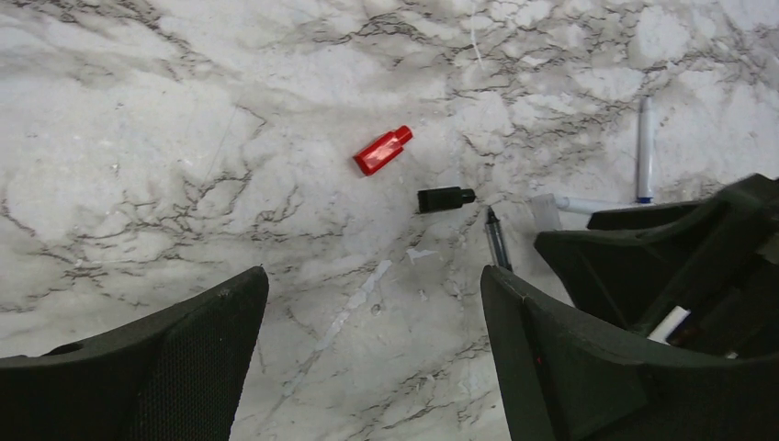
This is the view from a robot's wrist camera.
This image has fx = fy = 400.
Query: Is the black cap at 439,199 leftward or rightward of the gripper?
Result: right
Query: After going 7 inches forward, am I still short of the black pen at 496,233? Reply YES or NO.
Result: NO
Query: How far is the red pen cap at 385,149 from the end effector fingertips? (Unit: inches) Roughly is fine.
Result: 3
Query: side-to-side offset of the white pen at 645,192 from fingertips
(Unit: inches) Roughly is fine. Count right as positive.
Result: +8
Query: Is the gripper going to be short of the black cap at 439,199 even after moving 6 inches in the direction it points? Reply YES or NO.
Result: NO
